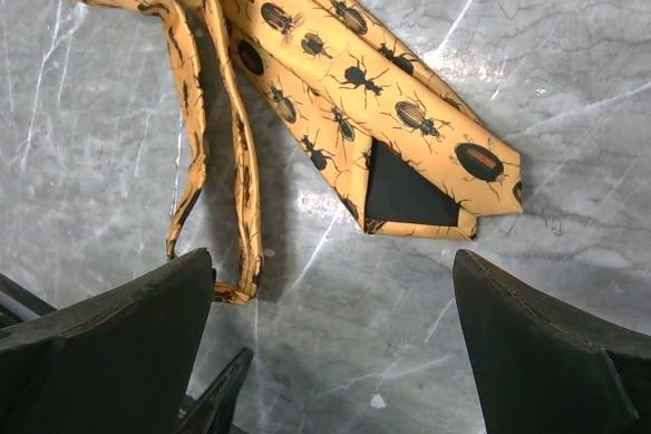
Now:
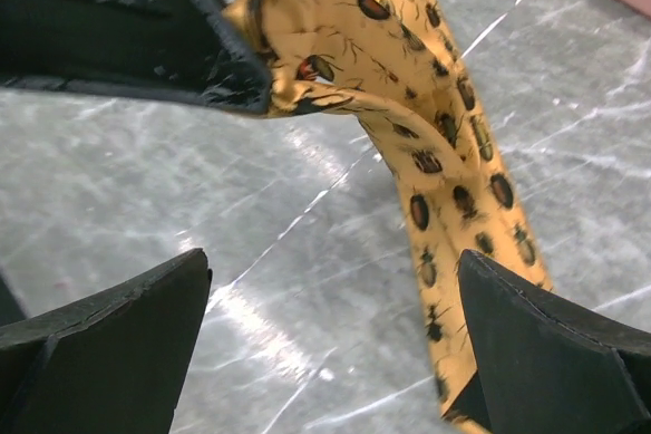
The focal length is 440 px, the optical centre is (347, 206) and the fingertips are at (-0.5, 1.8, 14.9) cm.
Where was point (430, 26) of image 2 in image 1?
out of view
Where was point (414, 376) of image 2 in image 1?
[328, 211]
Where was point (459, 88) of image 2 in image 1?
out of view
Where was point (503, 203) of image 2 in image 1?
out of view
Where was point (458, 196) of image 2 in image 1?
[266, 15]
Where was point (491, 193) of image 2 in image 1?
out of view
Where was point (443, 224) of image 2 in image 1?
[270, 55]
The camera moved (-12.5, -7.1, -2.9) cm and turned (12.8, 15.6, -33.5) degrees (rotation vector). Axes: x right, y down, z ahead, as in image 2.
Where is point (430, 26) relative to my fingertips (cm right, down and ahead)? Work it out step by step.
In image 1: out of view, so can't triangulate
Depth by eye: about 30.9 cm
Right of the camera = (x - centre x) * depth / focal length = (430 - 347) * 30.9 / 440 = 5.8 cm
Down from the camera = (y - centre y) * depth / focal length = (26 - 206) * 30.9 / 440 = -12.6 cm
Offset = (right, down, depth) - fingertips = (5.8, -12.6, 30.9) - (-0.5, 1.8, 14.9) = (6.3, -14.4, 16.0) cm
Would the fingertips close on that exact spot? no
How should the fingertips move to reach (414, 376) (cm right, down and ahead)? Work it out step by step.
In image 1: (328, 211)
Lens distortion: small
With the camera's turn undone = (328, 211) rotated by (-12.8, -15.6, 33.5) degrees = (179, 260)
Parallax in x = 179 - 414 = -235 px
Pixels from centre = 179 - 347 = -168 px
Depth = (focal length * move right - pixels from centre * move ahead) / parallax = (440 * (-12.5) - (-168) * (-2.9)) / (-235) = (-5500 - 487.2) / (-235) = -5987.2 / (-235) = 25.5 cm
Right of the camera = (x - centre x) * depth / focal length = (414 - 347) * 25.5 / 440 = 3.9 cm
Down from the camera = (y - centre y) * depth / focal length = (376 - 206) * 25.5 / 440 = 9.9 cm
Offset = (right, down, depth) - fingertips = (3.9, 9.9, 25.5) - (-0.5, 1.8, 14.9) = (4.4, 8.1, 10.6) cm
Would the fingertips close on that exact spot? no
